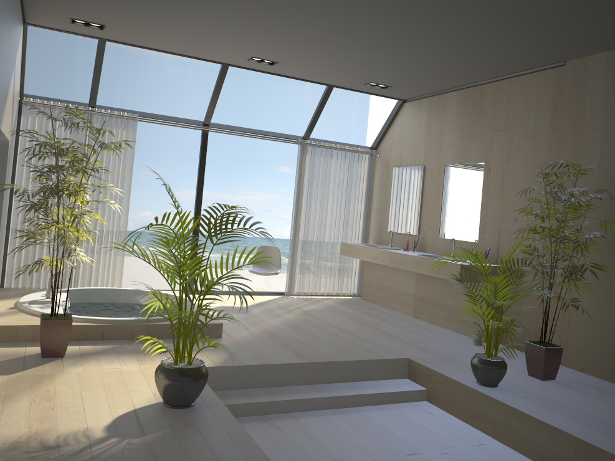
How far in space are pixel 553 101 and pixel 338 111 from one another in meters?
13.0

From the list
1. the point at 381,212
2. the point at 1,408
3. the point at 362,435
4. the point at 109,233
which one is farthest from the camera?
the point at 381,212

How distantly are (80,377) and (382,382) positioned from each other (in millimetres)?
2286

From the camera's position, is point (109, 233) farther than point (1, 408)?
Yes

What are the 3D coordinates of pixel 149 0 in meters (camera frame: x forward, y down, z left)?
(4.42, -1.88, 1.29)

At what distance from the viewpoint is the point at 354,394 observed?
13.7ft

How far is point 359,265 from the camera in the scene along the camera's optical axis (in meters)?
7.79

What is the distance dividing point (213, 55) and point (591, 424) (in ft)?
15.8

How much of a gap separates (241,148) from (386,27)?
13.1m

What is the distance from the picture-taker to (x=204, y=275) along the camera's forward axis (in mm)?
3176

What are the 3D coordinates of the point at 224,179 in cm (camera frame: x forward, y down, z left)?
(1726, -160, 262)

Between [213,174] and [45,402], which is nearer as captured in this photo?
[45,402]

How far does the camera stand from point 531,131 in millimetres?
5344

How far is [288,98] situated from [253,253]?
5077mm

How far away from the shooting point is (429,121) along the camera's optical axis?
6.80 metres

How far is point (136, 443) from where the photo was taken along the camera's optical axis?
2665mm

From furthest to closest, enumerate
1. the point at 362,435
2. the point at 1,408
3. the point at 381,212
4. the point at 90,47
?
the point at 90,47, the point at 381,212, the point at 362,435, the point at 1,408

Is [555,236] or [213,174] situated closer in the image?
[555,236]

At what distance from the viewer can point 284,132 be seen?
57.7 ft

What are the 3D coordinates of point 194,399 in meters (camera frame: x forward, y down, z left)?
(3.16, 0.94, 0.63)

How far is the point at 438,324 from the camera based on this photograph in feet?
20.5

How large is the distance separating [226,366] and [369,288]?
12.6ft

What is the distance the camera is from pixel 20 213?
19.6 ft
